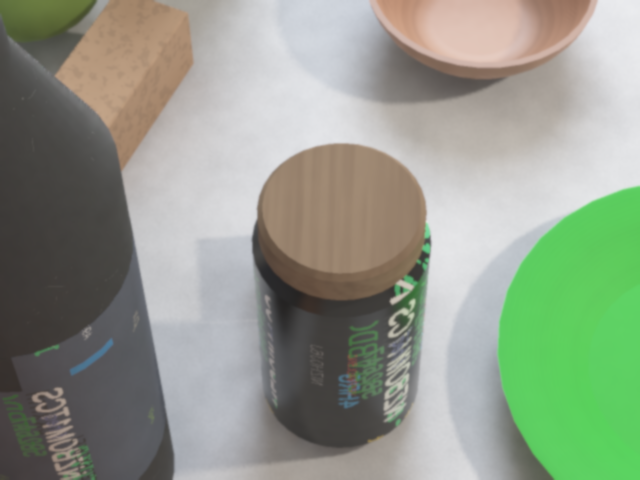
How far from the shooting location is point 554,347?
612 mm

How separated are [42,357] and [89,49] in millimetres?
243

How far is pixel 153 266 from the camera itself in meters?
0.648

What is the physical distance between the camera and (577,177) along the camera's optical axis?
0.672 metres

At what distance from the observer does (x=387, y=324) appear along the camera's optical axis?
20.72 inches

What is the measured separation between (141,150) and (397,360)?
0.609 feet

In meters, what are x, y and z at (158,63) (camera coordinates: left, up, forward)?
(0.069, 0.076, 0.670)

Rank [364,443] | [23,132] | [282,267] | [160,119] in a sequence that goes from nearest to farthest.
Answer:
1. [23,132]
2. [282,267]
3. [364,443]
4. [160,119]

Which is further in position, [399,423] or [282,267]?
[399,423]

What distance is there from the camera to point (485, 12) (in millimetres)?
720

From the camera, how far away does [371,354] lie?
0.538m

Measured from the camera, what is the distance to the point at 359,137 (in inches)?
26.97

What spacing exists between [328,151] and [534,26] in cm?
22.1

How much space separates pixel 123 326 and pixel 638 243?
252mm

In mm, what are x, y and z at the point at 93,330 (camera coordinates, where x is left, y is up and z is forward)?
(67, -27, 461)

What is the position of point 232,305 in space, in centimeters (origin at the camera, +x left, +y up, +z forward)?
(3.6, -2.7, 63.7)

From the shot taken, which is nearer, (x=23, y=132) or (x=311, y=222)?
(x=23, y=132)

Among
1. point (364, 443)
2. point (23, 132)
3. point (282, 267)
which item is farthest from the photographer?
point (364, 443)

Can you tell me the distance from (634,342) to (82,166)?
0.918 feet

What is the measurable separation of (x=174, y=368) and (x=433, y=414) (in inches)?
4.10

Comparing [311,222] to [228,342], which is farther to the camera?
[228,342]

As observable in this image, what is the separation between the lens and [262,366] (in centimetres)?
58.7

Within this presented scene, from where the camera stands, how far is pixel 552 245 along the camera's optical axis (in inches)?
24.89
